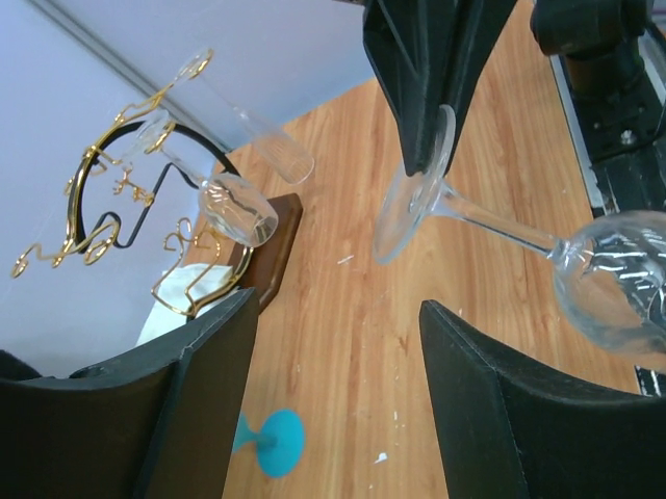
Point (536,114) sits 49 cm from the camera.
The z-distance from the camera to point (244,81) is 85 cm.
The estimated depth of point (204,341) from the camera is 9 cm.
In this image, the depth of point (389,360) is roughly 45 cm.
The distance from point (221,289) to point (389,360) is 29 cm.
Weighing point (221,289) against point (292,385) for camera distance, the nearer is point (292,385).
